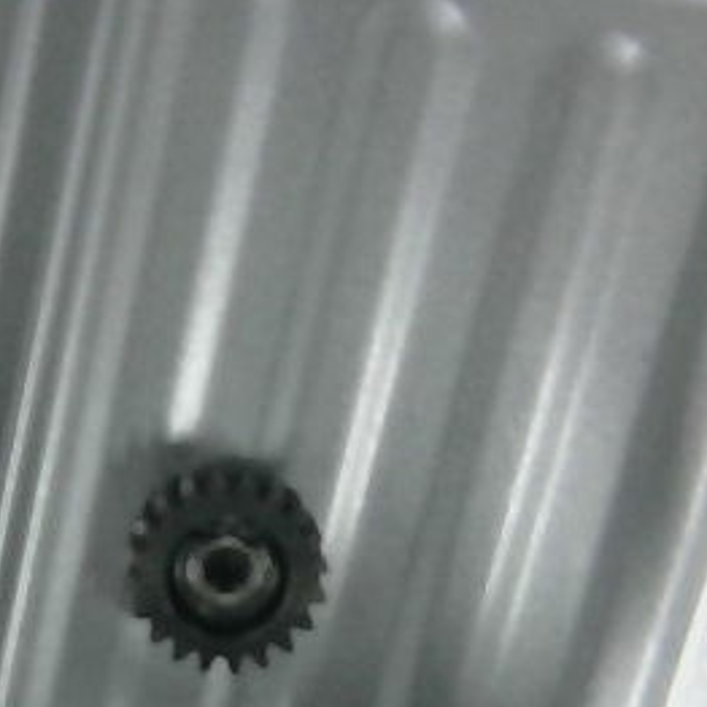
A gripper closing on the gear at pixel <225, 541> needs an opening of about 2.0 centimeters.
